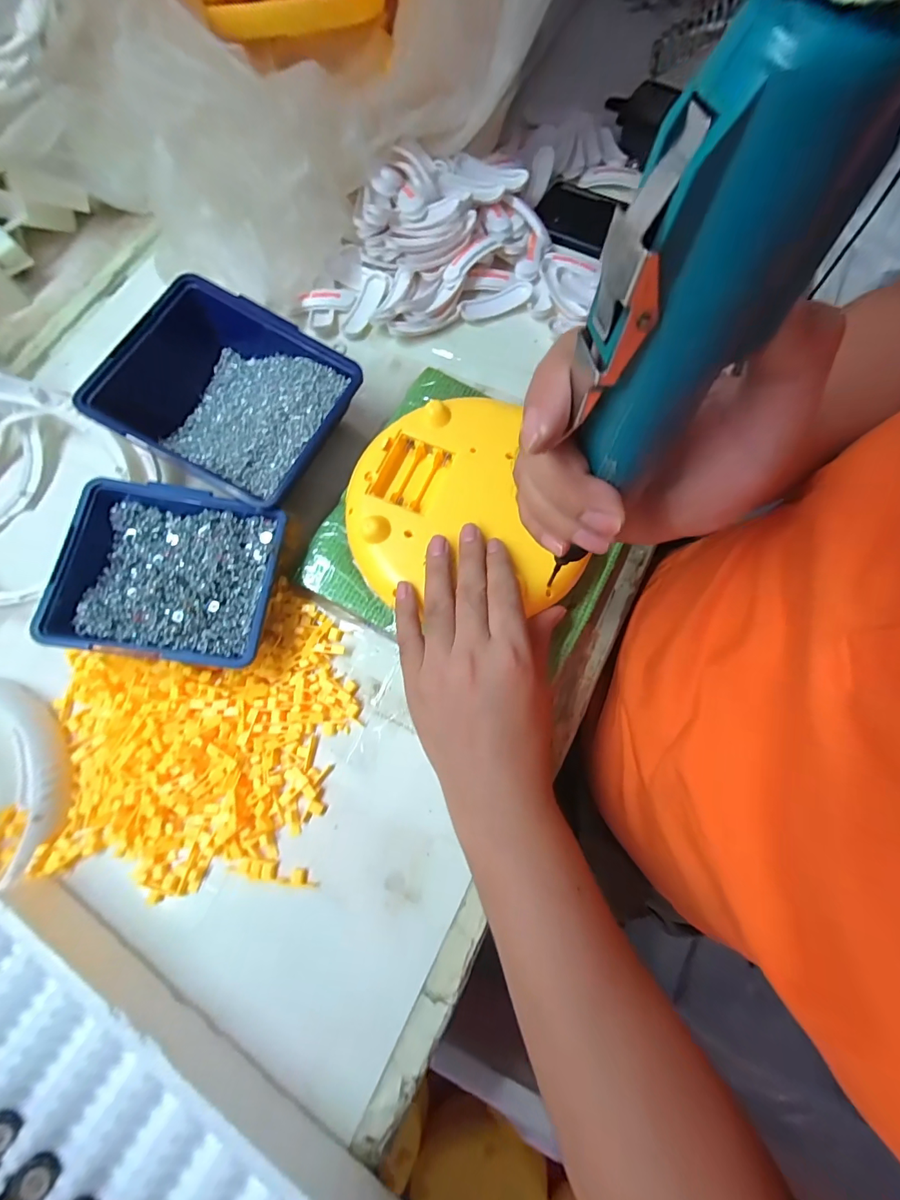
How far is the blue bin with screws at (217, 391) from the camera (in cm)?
35.1
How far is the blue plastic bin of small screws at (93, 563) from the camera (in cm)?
31.6
